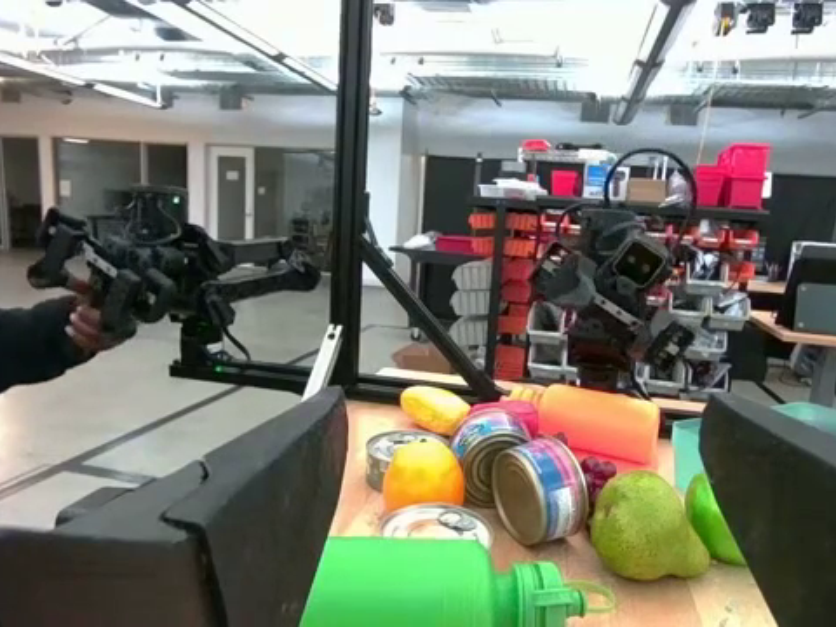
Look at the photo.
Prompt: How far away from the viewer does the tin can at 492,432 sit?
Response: About 52.3 cm

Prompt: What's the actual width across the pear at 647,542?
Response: About 7.1 cm

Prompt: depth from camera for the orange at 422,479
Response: About 46.6 cm

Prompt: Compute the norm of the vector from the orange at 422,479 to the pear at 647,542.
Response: About 18.1 cm

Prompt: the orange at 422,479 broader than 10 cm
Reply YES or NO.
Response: NO

